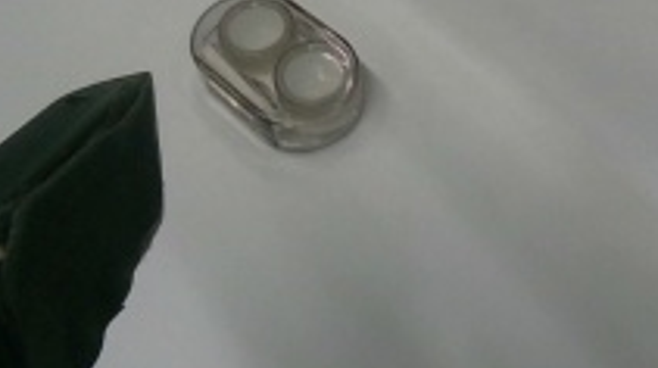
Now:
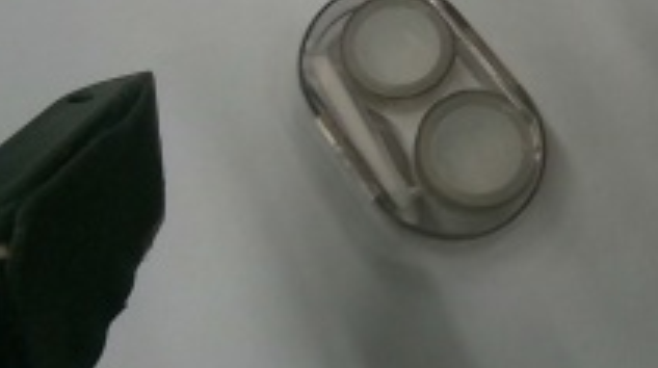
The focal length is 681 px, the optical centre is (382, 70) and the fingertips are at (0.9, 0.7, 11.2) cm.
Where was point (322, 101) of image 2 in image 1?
[212, 69]
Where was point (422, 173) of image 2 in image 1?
[281, 94]
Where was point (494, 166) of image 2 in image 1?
[325, 80]
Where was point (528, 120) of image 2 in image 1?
[342, 50]
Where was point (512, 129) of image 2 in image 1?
[332, 57]
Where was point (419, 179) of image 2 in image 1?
[280, 99]
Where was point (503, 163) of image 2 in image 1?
[330, 77]
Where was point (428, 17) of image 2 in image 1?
[274, 8]
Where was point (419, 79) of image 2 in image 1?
[273, 43]
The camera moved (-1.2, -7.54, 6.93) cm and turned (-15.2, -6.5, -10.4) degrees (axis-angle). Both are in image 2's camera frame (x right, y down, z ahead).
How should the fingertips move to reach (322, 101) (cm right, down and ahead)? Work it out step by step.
Same point in image 1: (212, 69)
Lens distortion: small
Corrected for the turn = (212, 69) rotated by (15.2, 6.5, 10.4) degrees = (307, -138)
Shift in y = -138 - 101 = -239 px
Pixels from centre = -138 - 70 = -208 px
Depth = (focal length * move down - pixels from centre * move ahead) / shift = (681 * (-7.54) - (-208) * 6.93) / (-239) = (-5134.74 - (-1441.44)) / (-239) = -3693.3 / (-239) = 15.5 cm
Right of the camera = (x - centre x) * depth / focal length = (322 - 382) * 15.5 / 681 = -1.4 cm
Down from the camera = (y - centre y) * depth / focal length = (101 - 70) * 15.5 / 681 = 0.7 cm
From the fingertips = (right, down, depth) - fingertips = (-1.4, 0.7, 15.5) - (0.9, 0.7, 11.2) = (-2.3, 0.0, 4.3) cm
Between the fingers? no
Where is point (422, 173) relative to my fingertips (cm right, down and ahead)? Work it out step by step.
Same point in image 1: (281, 94)
Lens distortion: small
Corrected for the turn = (281, 94) rotated by (15.2, 6.5, 10.4) degrees = (371, -100)
Shift in y = -100 - 173 = -273 px
Pixels from centre = -100 - 70 = -170 px
Depth = (focal length * move down - pixels from centre * move ahead) / shift = (681 * (-7.54) - (-170) * 6.93) / (-273) = (-5134.74 - (-1178.1)) / (-273) = -3956.64 / (-273) = 14.5 cm
Right of the camera = (x - centre x) * depth / focal length = (422 - 382) * 14.5 / 681 = 0.9 cm
Down from the camera = (y - centre y) * depth / focal length = (173 - 70) * 14.5 / 681 = 2.2 cm
From the fingertips = (right, down, depth) - fingertips = (0.9, 2.2, 14.5) - (0.9, 0.7, 11.2) = (0.0, 1.5, 3.3) cm
Between the fingers? no
